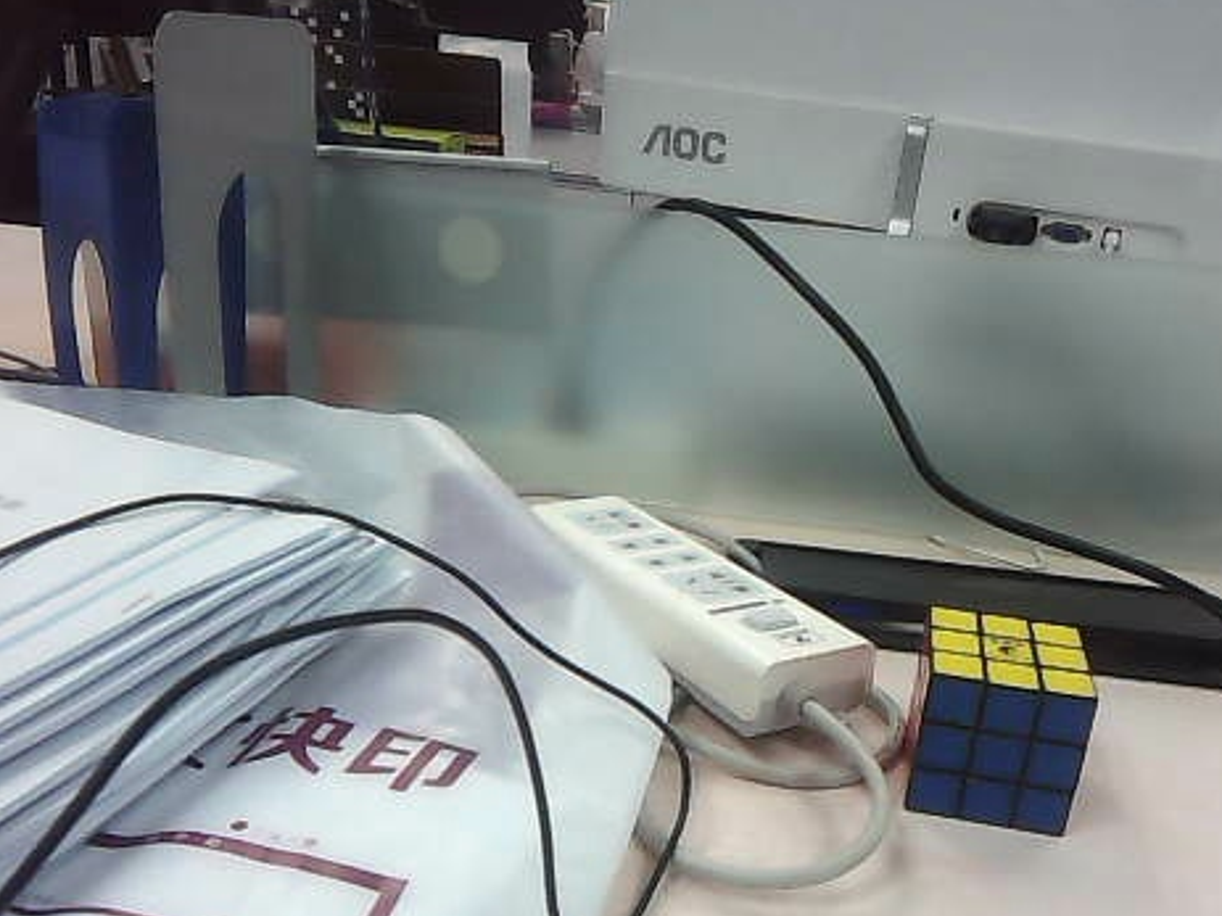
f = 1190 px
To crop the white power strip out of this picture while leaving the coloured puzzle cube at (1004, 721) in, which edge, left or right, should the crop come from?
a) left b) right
a) left

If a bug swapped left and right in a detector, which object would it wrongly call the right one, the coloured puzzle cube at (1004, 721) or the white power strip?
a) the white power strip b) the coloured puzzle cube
a) the white power strip

